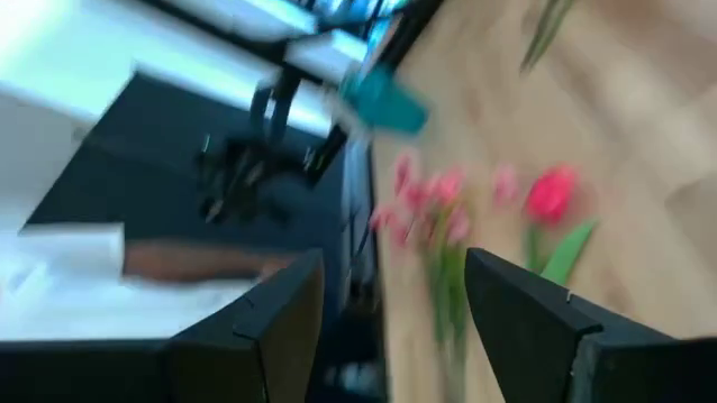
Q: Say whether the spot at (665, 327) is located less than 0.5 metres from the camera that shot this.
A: yep
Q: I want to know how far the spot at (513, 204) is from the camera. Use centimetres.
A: 34 centimetres or so.
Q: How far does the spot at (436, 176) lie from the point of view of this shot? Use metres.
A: Maybe 0.47 metres.
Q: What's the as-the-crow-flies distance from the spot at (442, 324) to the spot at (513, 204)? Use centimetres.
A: 14 centimetres
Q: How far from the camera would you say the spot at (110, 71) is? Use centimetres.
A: The camera is 279 centimetres from the spot at (110, 71).
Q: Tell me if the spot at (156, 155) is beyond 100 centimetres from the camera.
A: yep
